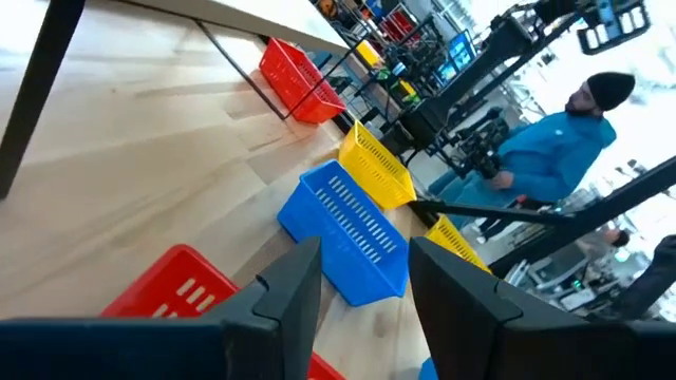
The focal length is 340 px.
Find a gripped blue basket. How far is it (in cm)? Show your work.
Pixel: (376, 276)
Opposite edges: (300, 181), (397, 296)
Size in pixels = √((397 − 300)² + (296 − 181)²) = 150 px
Real size ≈ 14.6 cm
Distance from the camera = focal length × real size ÷ size in pixels = 340 × 14.6 ÷ 150 = 33.1 cm
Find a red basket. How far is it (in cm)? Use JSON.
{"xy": [182, 286], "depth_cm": 18.0}
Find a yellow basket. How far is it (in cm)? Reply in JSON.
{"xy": [378, 173], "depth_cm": 59.1}
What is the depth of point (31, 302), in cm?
16.8
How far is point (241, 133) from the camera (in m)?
0.42
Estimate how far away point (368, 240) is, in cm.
44.1
